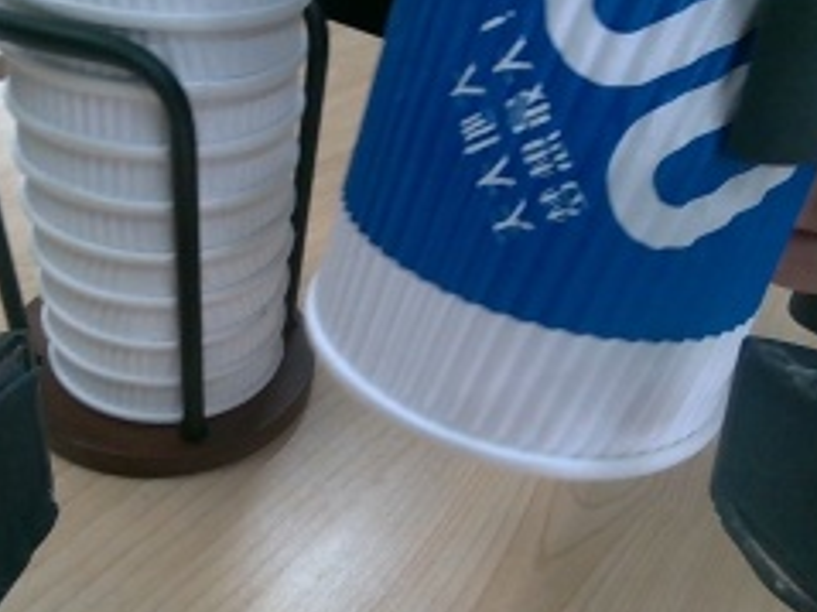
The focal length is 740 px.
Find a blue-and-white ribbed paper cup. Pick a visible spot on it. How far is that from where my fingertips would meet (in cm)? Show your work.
Where the fingertips would meet: at (397, 425), depth: about 11.4 cm
Blue-and-white ribbed paper cup: at (545, 278), depth: about 10.3 cm
Ahead = object depth - fingertip depth = 10.3 - 11.4 = -1.1 cm
Right of the fingertips: about 2.0 cm
Down from the fingertips: about -2.1 cm
Total distance = sqrt(ahead^2 + right^2 + down^2) = sqrt((-1.1)^2 + 2.0^2 + (-2.1)^2) = 3.1 cm
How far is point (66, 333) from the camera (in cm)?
22.5
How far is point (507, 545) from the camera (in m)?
0.231
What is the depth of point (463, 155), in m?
0.102
